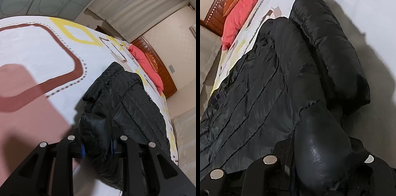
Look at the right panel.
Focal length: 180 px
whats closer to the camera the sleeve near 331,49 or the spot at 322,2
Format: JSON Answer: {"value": "sleeve near 331,49"}
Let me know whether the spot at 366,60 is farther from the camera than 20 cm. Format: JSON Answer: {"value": false}
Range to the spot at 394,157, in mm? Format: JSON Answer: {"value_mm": 93}
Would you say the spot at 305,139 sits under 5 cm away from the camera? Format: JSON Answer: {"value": false}
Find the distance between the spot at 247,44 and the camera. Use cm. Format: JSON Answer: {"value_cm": 62}
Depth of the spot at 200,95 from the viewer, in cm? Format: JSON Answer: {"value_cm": 221}
